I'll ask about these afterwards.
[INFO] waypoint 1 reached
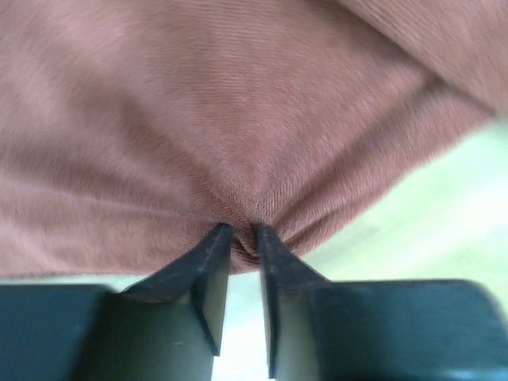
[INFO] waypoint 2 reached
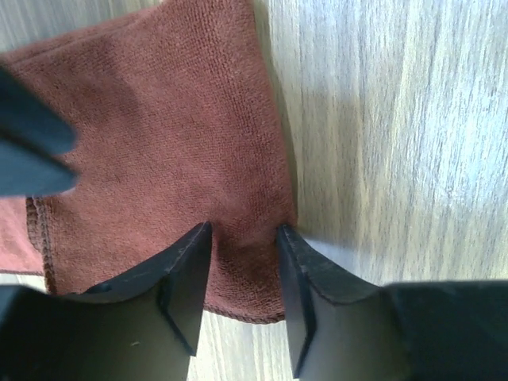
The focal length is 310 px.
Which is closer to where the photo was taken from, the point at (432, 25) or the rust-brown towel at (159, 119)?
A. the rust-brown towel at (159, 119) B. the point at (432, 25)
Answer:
B.
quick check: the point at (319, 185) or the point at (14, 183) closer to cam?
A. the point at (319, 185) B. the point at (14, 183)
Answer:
B.
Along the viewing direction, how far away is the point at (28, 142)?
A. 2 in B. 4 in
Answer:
B.
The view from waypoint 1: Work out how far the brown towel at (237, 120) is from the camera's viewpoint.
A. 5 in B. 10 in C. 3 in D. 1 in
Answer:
A.
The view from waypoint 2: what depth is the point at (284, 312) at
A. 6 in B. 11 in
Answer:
A.
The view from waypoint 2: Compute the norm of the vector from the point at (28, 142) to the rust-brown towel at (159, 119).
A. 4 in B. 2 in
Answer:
B.
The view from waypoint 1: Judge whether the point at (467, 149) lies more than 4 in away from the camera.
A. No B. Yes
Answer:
B.
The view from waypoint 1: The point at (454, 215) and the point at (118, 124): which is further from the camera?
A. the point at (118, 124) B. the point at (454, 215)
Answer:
B.
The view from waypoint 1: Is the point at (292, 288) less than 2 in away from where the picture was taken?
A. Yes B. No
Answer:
B.
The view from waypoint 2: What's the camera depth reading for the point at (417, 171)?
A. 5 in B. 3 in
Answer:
A.
